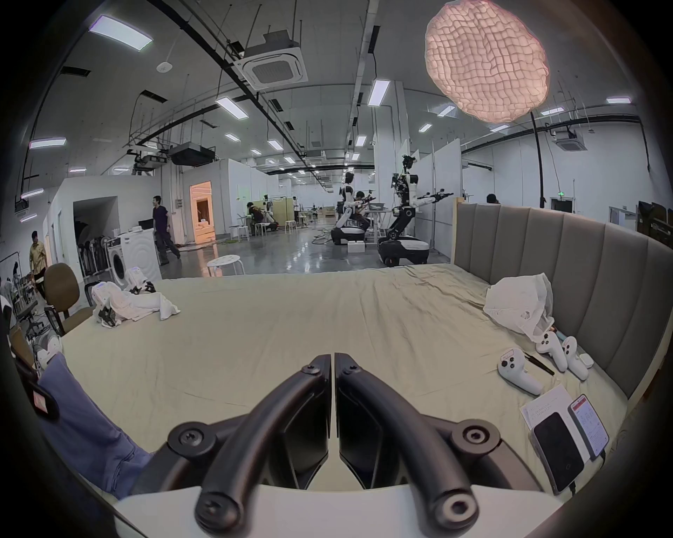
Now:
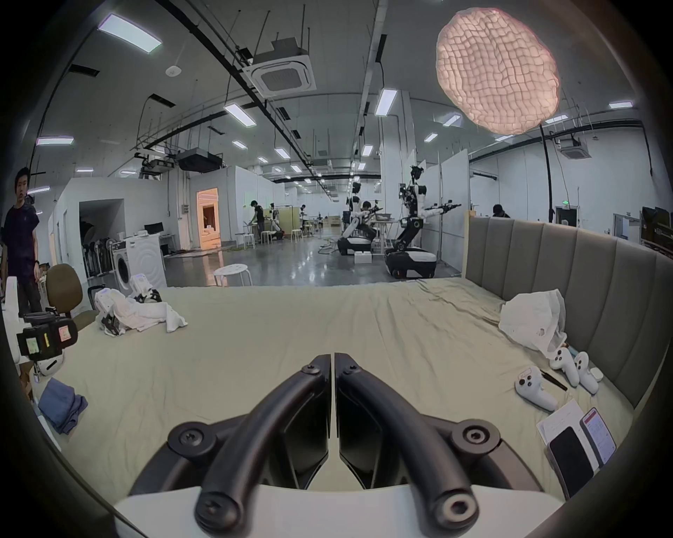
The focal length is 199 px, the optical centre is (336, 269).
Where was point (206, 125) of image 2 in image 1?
[199, 119]
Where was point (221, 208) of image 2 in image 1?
[214, 202]
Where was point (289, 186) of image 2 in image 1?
[282, 177]
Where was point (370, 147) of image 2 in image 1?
[364, 138]
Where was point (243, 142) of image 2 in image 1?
[236, 135]
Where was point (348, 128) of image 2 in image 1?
[342, 118]
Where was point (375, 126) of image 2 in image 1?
[369, 116]
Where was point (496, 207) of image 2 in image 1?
[490, 197]
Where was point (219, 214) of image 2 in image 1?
[213, 208]
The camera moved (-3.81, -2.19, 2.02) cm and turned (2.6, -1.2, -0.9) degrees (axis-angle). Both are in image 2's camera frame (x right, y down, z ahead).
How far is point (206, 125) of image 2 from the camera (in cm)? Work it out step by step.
Same point in image 1: (199, 119)
Lens distortion: too large to triangulate
Depth ~ 456.5 cm
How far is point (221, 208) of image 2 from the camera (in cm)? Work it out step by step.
Same point in image 1: (214, 202)
Lens distortion: too large to triangulate
Depth ~ 612.5 cm
